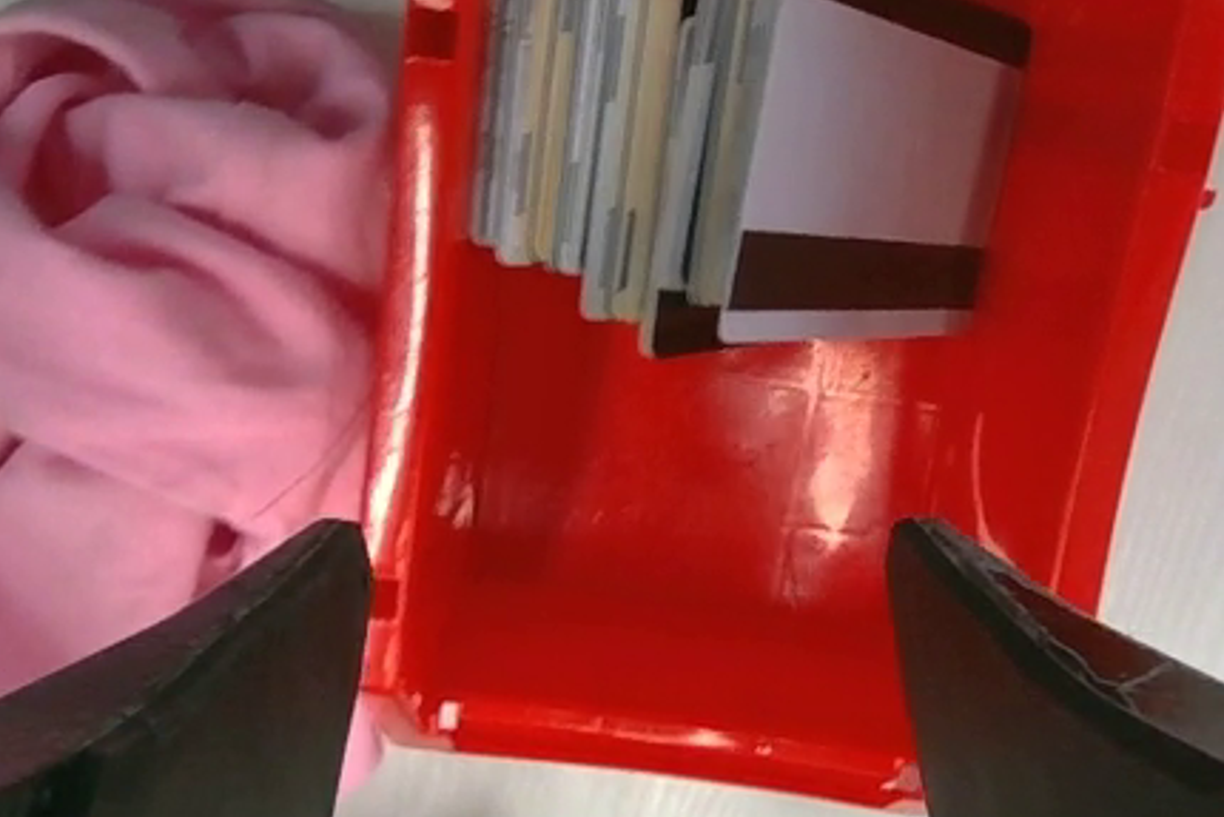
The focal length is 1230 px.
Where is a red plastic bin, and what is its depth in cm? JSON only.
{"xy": [630, 510], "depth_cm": 27.6}
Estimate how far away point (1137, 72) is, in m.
0.194
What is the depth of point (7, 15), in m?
0.212
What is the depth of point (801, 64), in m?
0.189
